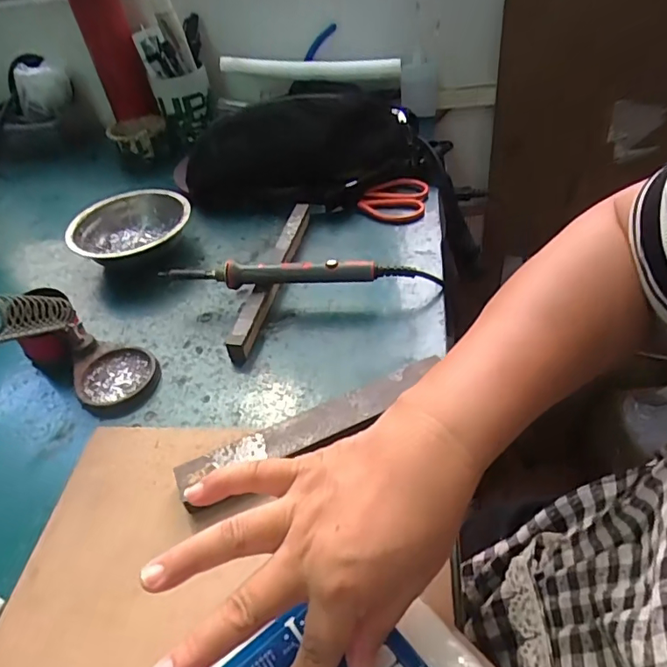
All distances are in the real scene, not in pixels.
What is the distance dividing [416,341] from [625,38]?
443 millimetres

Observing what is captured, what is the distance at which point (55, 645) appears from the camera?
0.29 metres

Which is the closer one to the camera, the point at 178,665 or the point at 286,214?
the point at 178,665

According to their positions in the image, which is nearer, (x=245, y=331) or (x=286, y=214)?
(x=245, y=331)

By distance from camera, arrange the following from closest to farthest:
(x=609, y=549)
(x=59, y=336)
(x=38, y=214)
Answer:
(x=609, y=549) → (x=59, y=336) → (x=38, y=214)

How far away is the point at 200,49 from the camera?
704 mm

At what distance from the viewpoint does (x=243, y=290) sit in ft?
1.65

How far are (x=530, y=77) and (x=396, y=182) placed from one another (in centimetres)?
21.3

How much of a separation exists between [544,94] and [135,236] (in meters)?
0.52

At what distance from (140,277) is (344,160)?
257mm

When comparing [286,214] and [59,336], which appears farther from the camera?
[286,214]

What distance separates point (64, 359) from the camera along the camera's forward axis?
1.482ft

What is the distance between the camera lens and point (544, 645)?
29.3 cm

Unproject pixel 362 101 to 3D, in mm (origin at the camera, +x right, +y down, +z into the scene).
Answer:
(33, -258, 575)

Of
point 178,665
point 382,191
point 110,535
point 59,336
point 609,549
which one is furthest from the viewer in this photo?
point 382,191

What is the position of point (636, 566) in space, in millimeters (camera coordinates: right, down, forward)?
(147, 113, 251)

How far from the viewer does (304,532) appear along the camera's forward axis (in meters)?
0.24

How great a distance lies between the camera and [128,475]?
1.211 feet

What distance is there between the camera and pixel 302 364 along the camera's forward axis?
1.402ft

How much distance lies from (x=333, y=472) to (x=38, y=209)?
2.048 ft

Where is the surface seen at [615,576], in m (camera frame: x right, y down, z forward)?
(0.141, 0.122, 0.260)

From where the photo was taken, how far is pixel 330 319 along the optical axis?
47.7 cm

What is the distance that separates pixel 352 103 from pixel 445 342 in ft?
0.98
